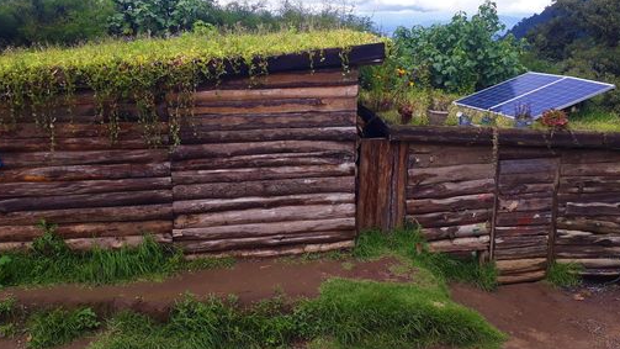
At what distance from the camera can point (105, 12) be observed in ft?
40.6

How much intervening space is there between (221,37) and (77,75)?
2769mm

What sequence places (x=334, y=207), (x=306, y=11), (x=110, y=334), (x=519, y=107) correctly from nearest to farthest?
(x=110, y=334) < (x=334, y=207) < (x=519, y=107) < (x=306, y=11)

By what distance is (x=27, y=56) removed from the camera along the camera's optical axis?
313 inches

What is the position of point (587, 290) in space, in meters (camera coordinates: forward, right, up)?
(9.27, 4.71, -1.96)

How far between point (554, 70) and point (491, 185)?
1331 cm

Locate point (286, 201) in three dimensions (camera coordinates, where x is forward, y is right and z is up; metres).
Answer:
(7.91, -0.34, -0.39)

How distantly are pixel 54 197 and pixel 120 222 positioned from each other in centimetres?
91

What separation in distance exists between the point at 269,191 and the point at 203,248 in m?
1.25

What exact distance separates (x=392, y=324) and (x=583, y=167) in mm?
4638

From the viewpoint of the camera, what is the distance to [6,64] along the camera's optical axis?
7040 mm

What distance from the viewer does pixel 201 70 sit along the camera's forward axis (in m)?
7.12

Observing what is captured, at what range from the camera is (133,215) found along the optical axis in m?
7.60

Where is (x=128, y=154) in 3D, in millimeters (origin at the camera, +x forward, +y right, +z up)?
(7399, -2470, 270)

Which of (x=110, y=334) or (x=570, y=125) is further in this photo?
(x=570, y=125)

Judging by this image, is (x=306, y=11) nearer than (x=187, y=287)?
No

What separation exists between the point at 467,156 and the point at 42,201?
6260mm

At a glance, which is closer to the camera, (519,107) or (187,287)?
(187,287)

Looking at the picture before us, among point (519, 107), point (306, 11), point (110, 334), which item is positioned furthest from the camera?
point (306, 11)

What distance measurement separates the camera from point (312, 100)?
7632 millimetres

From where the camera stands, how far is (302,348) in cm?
647

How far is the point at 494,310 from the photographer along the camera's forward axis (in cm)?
806

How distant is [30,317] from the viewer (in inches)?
260
